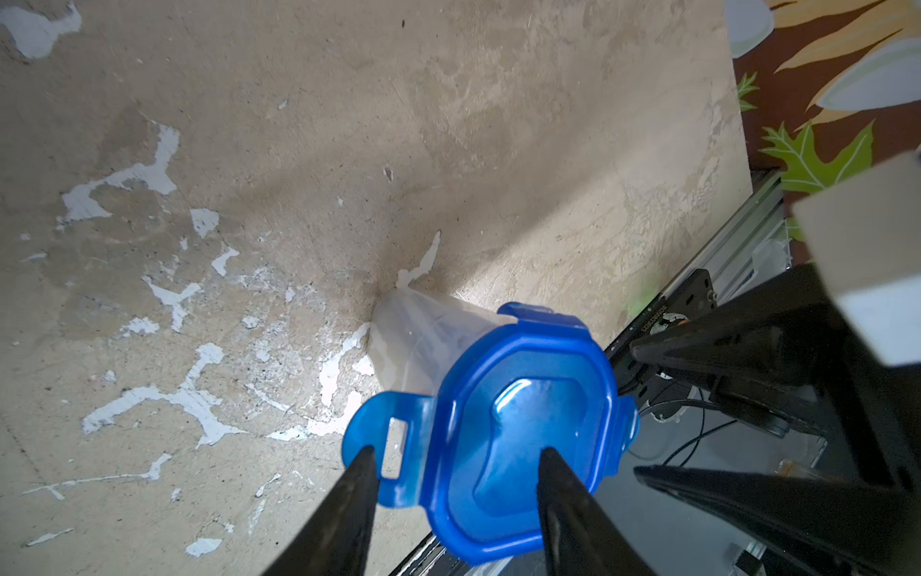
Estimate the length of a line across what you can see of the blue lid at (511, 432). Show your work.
True size ≈ 8.7 cm
Edge pixels: (409, 505), (609, 364)
Size in pixels = sqrt((609 - 409)^2 + (505 - 364)^2) = 245 px
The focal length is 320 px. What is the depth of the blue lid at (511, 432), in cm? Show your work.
Depth = focal length * true size / size in pixels = 320 * 8.7 / 245 = 11.4 cm
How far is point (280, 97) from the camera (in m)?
0.192
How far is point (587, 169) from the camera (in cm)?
30.3
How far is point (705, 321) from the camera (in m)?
0.153
